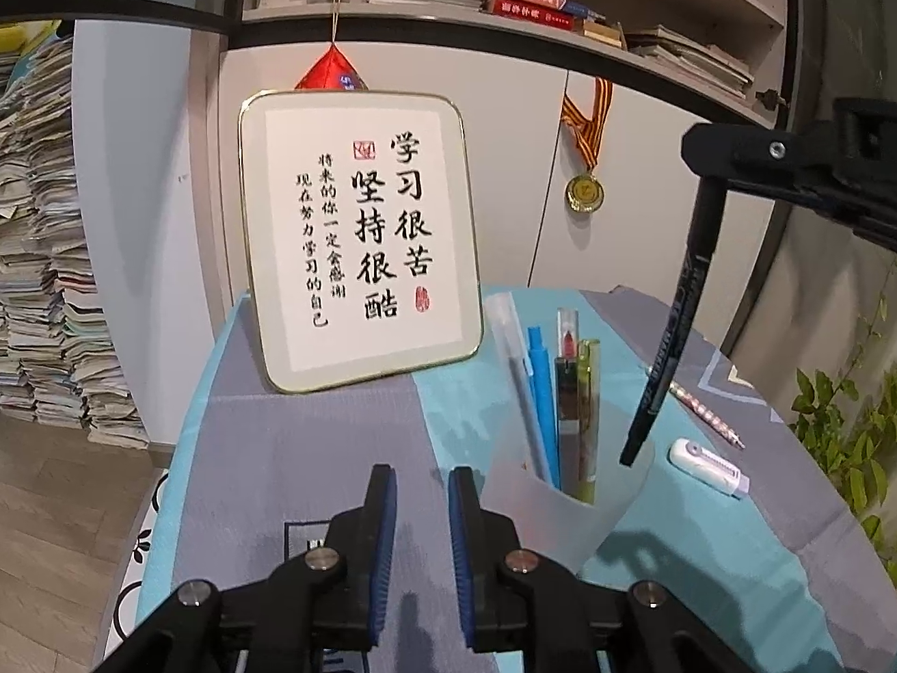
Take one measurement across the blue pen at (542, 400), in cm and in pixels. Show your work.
True size ≈ 7.1 cm
Edges: (536, 326), (549, 472)
Size in pixels = √((549 - 536)² + (472 - 326)²) = 147 px
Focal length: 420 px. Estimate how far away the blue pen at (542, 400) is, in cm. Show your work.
Distance from the camera = focal length · true size / size in pixels = 420 · 7.1 / 147 = 20.3 cm
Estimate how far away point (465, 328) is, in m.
0.368
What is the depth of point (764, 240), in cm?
66.6
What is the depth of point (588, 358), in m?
0.184
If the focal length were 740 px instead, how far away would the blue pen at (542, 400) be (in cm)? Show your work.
Distance from the camera = focal length · true size / size in pixels = 740 · 7.1 / 147 = 35.7 cm
